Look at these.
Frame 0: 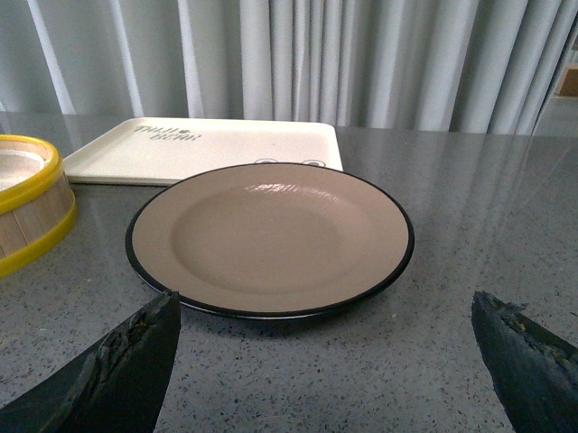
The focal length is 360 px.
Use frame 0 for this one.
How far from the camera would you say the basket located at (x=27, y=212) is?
It's 30.5 centimeters away.
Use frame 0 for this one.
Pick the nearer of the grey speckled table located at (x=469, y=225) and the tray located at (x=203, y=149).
It's the grey speckled table.
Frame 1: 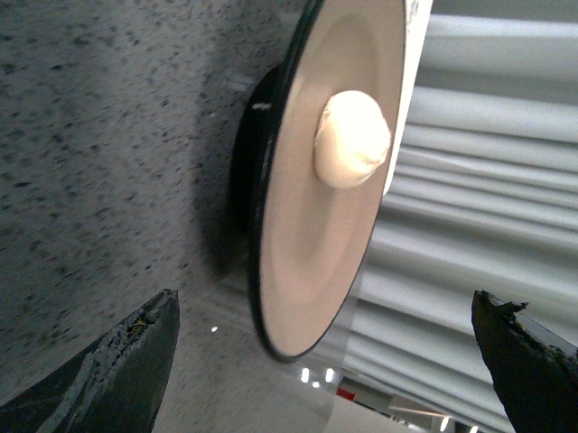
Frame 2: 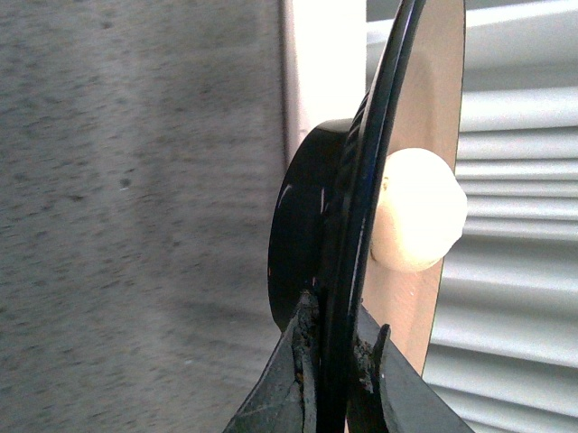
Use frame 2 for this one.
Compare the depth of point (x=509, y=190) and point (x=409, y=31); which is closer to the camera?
It's point (x=409, y=31).
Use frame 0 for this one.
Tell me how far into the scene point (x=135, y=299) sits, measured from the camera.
Looks like 27.9 centimeters.
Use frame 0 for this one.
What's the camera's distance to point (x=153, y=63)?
Point (x=153, y=63) sits about 69.4 centimeters away.
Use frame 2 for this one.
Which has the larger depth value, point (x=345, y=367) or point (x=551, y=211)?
I think point (x=551, y=211).
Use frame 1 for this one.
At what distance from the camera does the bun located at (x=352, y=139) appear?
I'd estimate 19.5 centimeters.
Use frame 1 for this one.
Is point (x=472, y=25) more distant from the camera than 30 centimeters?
yes
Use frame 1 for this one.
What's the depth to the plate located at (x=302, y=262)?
Close to 23.7 centimeters.
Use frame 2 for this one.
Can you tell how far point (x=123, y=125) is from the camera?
Somewhere near 14.5 centimeters.
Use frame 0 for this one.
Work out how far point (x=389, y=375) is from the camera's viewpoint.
22.3 centimeters or so.
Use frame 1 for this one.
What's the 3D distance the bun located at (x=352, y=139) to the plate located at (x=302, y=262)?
It comes to 8.7 centimeters.
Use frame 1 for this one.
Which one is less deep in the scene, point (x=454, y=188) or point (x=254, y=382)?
Point (x=254, y=382), by the look of it.
